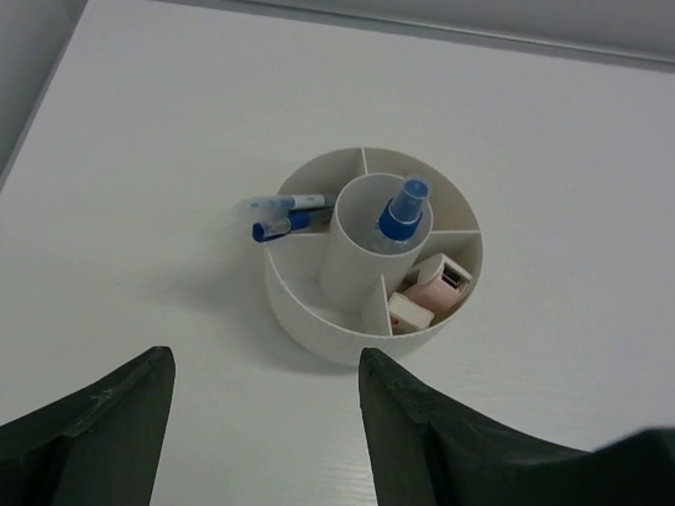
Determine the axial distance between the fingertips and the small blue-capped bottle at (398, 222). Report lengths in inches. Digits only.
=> 5.2
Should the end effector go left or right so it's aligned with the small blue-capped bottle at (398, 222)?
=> right
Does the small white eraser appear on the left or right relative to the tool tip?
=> right
